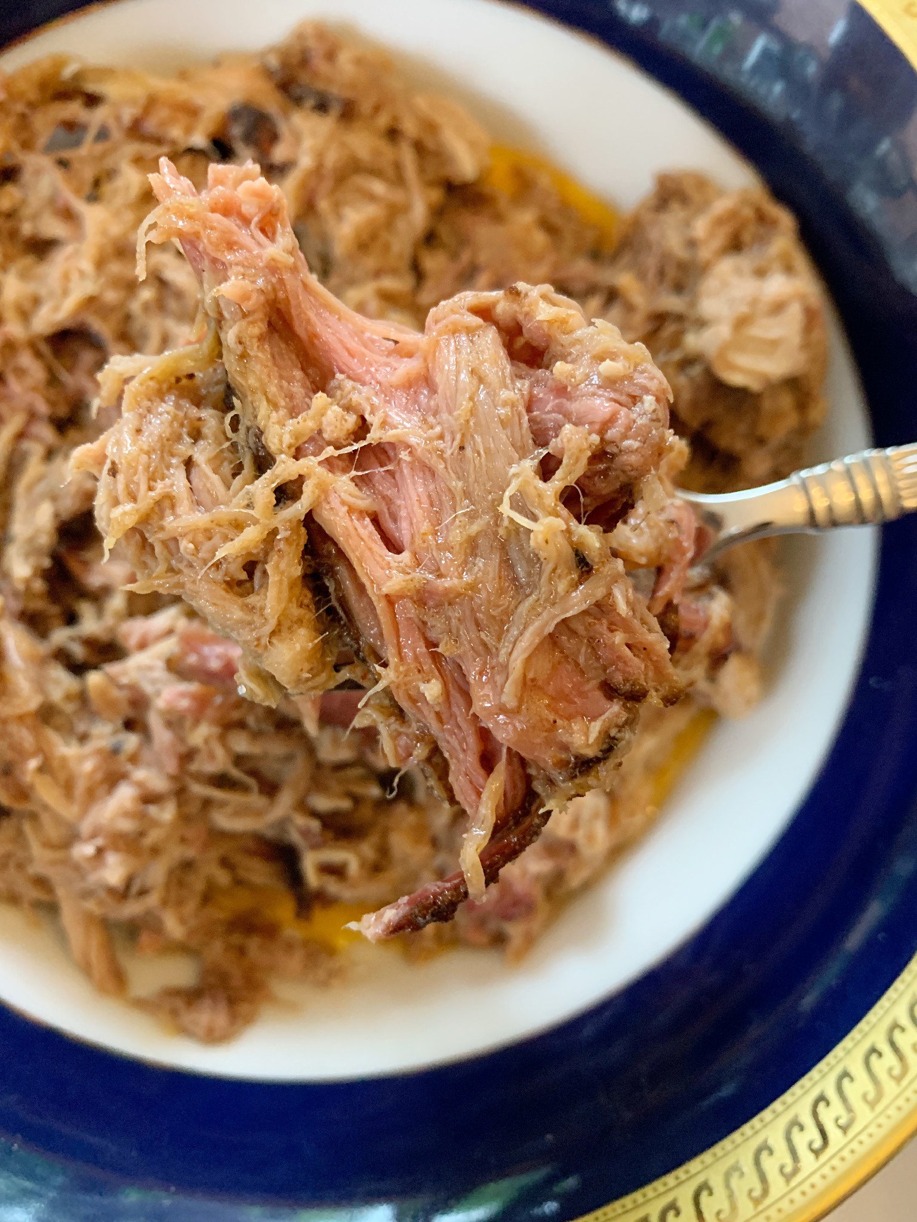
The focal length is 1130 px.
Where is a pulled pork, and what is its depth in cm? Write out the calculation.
Pixel: (410, 515)
Edges: (147, 240), (630, 728)
Size in pixels = sqrt((630 - 147)^2 + (728 - 240)^2) = 687 px
Physical size: about 7.5 cm
Depth = focal length * physical size / size in pixels = 1130 * 7.5 / 687 = 12.3 cm
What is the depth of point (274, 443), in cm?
12.2
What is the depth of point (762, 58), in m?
0.167
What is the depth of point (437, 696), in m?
0.123
